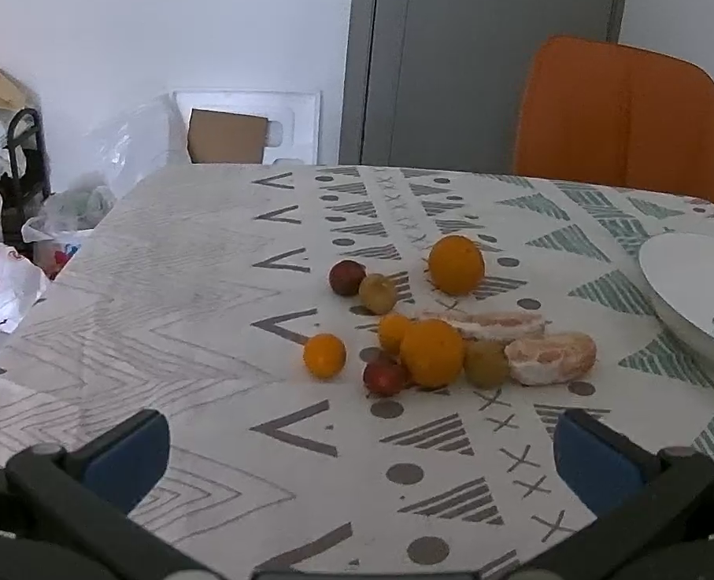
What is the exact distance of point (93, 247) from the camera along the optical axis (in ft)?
1.460

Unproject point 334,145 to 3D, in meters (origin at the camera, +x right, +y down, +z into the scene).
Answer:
(-0.074, -0.461, 1.842)

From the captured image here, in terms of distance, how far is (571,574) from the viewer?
0.202 feet

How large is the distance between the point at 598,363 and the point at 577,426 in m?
0.267

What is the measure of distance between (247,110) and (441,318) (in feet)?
5.008

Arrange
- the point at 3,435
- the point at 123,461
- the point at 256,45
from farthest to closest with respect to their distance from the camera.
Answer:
the point at 256,45, the point at 3,435, the point at 123,461

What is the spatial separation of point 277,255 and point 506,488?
25.7 centimetres

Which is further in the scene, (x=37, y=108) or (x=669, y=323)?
(x=37, y=108)

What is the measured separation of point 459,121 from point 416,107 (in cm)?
15.1

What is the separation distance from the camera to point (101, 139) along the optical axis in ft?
5.307

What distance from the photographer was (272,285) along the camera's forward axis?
0.414 m

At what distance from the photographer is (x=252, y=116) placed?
173.8 centimetres

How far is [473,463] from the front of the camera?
11.40 inches

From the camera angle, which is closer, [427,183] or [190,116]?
[427,183]

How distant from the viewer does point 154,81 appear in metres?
1.684

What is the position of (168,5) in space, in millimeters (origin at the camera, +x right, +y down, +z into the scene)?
(-579, -861, 1569)

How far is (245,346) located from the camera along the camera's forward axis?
1.152ft

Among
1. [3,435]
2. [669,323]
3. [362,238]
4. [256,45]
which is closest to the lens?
[3,435]

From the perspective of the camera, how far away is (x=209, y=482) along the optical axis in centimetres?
25.9

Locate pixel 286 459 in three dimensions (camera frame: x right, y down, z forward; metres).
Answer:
(-0.035, 0.084, 0.281)

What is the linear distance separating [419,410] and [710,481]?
0.818 feet

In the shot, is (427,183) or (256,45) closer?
(427,183)

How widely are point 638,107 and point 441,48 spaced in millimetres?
940
